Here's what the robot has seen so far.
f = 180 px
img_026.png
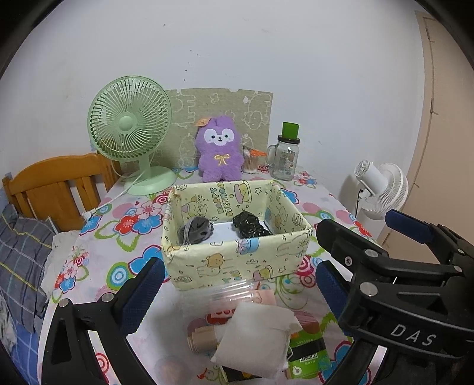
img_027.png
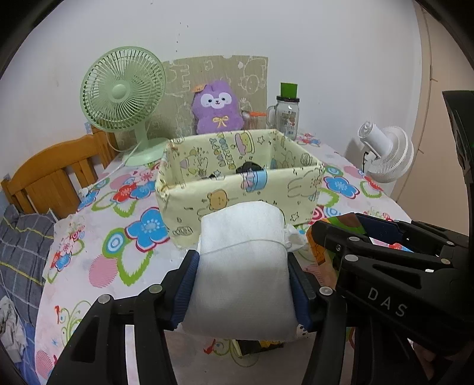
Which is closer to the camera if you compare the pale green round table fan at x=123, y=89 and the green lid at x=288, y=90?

The pale green round table fan.

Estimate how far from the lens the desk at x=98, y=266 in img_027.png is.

19.6 cm.

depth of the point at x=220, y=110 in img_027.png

45.9 cm.

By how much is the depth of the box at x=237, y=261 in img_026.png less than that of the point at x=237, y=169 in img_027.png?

9.3 cm.

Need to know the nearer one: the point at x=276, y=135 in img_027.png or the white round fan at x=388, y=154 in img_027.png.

The point at x=276, y=135 in img_027.png.

